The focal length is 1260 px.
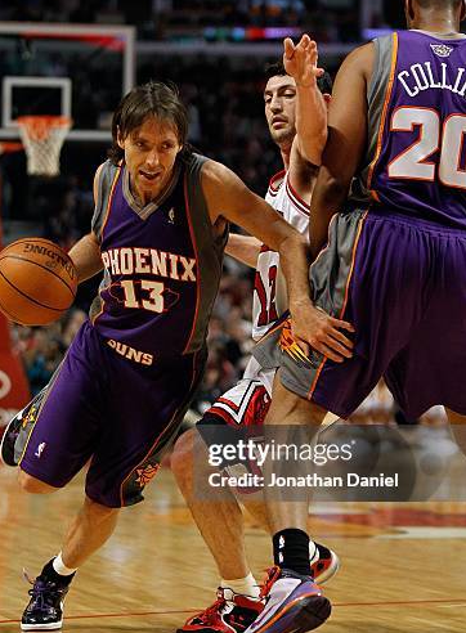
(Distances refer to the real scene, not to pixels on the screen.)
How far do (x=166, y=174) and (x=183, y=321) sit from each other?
55cm

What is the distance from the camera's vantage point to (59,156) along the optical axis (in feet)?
52.4

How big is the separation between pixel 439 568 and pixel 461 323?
2.69 m

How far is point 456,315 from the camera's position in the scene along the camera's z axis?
409 cm

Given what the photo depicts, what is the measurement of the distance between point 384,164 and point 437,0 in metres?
0.64

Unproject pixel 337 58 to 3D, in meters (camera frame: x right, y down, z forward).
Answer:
(2.10, -5.18, 25.27)

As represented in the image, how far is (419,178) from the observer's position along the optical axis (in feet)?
13.4

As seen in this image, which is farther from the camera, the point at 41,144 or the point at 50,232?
the point at 50,232

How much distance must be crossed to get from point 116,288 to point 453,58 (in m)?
1.48

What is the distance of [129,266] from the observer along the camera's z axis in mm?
4586

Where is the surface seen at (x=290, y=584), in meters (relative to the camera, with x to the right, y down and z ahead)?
(0.18, 0.83, 3.87)

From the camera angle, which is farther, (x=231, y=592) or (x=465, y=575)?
(x=465, y=575)

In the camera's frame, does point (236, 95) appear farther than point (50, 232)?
Yes

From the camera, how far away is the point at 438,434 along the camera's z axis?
460 inches

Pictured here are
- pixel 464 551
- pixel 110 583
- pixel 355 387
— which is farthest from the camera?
pixel 464 551

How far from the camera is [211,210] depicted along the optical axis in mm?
4567

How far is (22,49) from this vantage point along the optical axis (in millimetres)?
15293

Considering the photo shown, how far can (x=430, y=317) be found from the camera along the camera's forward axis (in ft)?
13.4

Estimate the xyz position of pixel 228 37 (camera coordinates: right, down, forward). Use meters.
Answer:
(-0.09, -5.70, 25.78)

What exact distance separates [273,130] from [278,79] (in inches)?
8.9

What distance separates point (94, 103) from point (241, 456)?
11.1 m

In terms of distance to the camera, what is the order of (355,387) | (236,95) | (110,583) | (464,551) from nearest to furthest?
(355,387) → (110,583) → (464,551) → (236,95)

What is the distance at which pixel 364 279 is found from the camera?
13.2 ft
